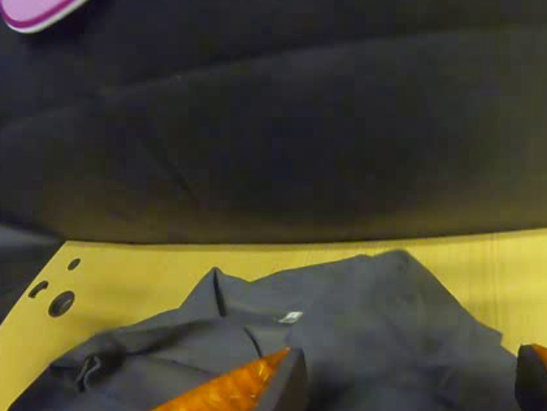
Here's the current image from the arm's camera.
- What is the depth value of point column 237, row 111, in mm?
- 268 millimetres
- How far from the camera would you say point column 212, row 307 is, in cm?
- 39.2 centimetres
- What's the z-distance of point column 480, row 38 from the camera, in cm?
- 17.4 centimetres
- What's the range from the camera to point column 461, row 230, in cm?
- 34.0 centimetres
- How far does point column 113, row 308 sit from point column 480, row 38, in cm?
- 50.9 centimetres
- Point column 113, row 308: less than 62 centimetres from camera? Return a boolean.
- True
